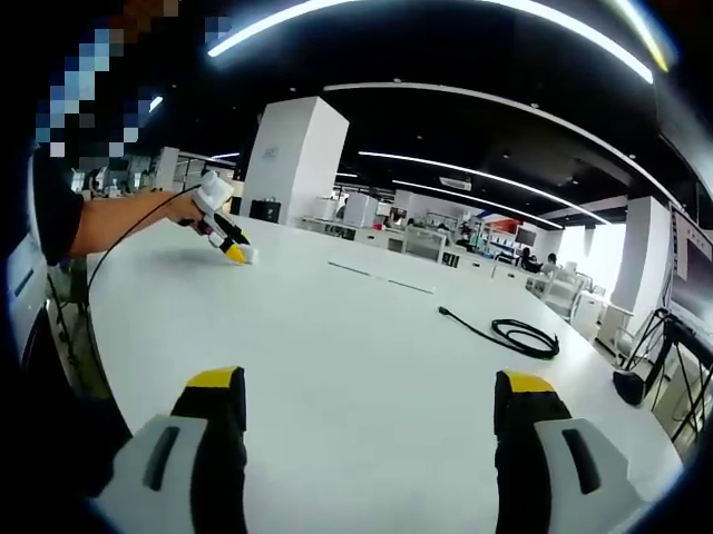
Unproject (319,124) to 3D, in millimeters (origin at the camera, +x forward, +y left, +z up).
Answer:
(2925, 737, 2172)

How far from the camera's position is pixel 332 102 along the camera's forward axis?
9.735 ft

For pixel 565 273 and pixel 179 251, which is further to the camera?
pixel 565 273

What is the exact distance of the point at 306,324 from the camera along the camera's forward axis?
287 millimetres

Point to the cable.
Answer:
[518, 334]

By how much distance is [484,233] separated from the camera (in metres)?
5.415

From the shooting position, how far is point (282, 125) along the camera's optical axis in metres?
2.876

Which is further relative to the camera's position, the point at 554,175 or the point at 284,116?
the point at 554,175

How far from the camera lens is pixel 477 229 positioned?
17.294 feet

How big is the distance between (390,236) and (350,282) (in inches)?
87.62

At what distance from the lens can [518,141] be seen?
274.4 centimetres

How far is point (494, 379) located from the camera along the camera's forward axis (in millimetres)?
228

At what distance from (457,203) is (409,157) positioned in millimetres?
1587

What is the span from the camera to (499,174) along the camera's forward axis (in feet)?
14.235

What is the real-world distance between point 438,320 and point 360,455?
11.84 inches

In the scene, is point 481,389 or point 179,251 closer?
point 481,389

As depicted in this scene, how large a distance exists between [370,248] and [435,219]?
15.580ft

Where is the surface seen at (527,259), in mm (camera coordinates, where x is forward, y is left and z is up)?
(2748, -2192, 164)
